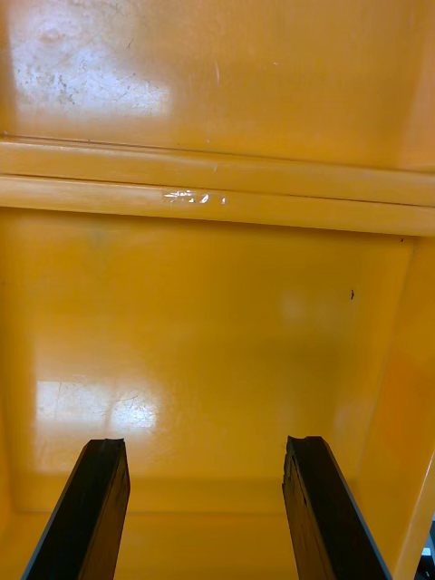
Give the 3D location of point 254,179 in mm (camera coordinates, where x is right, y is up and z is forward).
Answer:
(22, 49, 173)

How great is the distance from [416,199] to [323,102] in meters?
0.090

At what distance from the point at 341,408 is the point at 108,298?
20.6cm

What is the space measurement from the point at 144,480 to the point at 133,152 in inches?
10.58

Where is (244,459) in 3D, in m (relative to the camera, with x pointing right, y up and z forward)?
(0.030, -0.151, 0.301)

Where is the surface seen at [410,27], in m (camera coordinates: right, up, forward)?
(0.122, 0.153, 0.213)

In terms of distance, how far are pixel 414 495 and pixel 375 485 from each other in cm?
4.6

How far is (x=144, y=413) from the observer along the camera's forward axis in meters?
0.283

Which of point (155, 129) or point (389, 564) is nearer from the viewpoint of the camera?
point (155, 129)

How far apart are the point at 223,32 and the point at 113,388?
9.98 inches

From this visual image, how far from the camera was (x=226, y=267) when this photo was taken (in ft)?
0.824

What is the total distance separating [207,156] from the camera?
7.00 inches

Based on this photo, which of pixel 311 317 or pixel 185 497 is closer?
pixel 311 317

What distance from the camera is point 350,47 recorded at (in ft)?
0.704

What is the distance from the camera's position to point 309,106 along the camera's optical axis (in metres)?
0.223

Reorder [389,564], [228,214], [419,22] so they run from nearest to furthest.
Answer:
[228,214], [419,22], [389,564]

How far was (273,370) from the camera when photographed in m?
0.278

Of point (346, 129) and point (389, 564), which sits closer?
point (346, 129)

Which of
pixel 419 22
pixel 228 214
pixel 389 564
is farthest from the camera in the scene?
pixel 389 564

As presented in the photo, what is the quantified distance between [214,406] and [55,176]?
0.205 m

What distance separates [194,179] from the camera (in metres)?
0.172

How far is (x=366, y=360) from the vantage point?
28.0cm

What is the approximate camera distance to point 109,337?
0.262 meters
